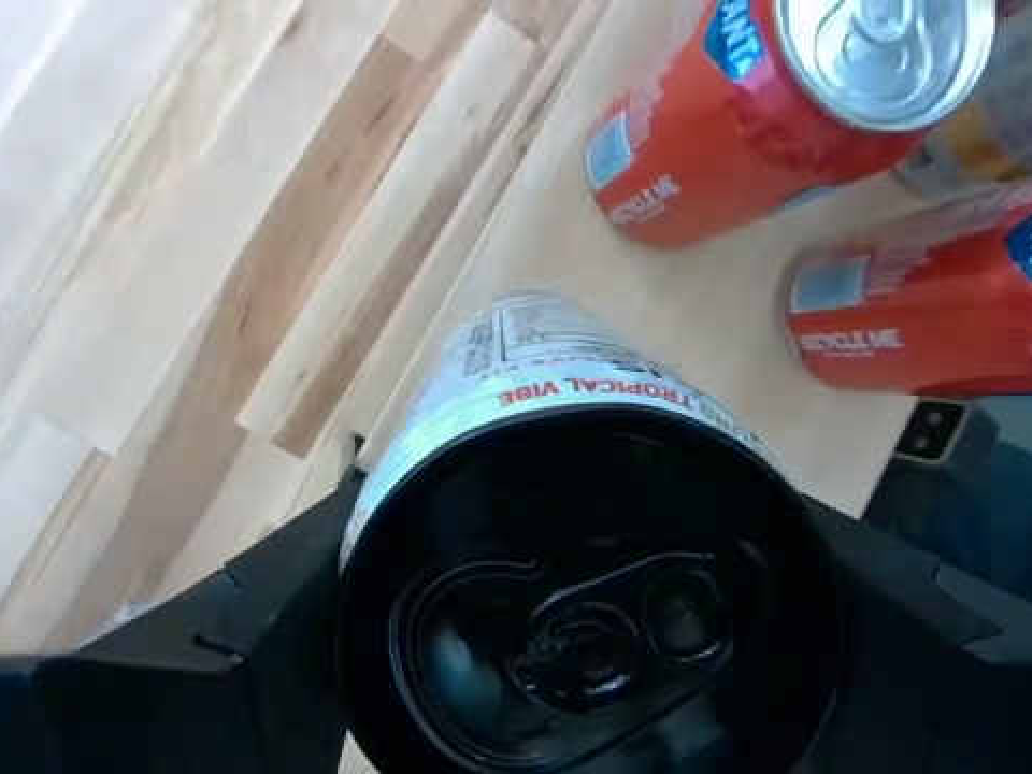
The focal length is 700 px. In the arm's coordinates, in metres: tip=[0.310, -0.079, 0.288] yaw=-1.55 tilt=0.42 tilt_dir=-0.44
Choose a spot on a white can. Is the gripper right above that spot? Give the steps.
White can: pixel (590, 581)
Spot straight below the gripper: (561, 514)
Error right in the image ≈ -0.005 m (as if seen from straight overhead; perspective puts the point's pixel right of the landing spot)
Error up in the image ≈ -0.004 m
Image right, in the arm's axes = (cos(yaw), sin(yaw)) = (cos(-1.55), sin(-1.55)) = (0.021, -1.000)
Image up, in the arm's axes = (-sin(yaw), cos(yaw)) = (1.000, 0.021)
Move = error right · image right + error up · image up = -0.005 · (0.021, -1.000) + (-0.004) · (1.000, 0.021) = (-0.004, 0.005) m
New position = tip + move = (0.310, -0.079) + (-0.004, 0.005) = (0.306, -0.074) m
Length of the move = √((-0.004)² + 0.005²) = 0.006 m
Lined up (within 0.02 m)? 0.006 < 0.02, so yes
